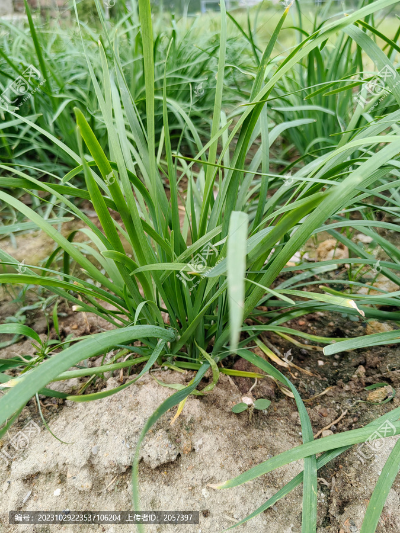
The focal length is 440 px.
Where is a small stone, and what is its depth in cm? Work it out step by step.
Position in the image: (159, 450)
Endpoints: (146, 462), (170, 439)
Apparent span = sqrt((170 - 146)^2 + (462 - 439)^2) = 33 px
Real span: about 2.3 cm
Depth = focal length * real span / apparent span = 440 * 2.3 / 33 = 30.7 cm
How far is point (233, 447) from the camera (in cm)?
30.5
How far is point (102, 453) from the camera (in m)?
0.301
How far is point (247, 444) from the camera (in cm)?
30.8
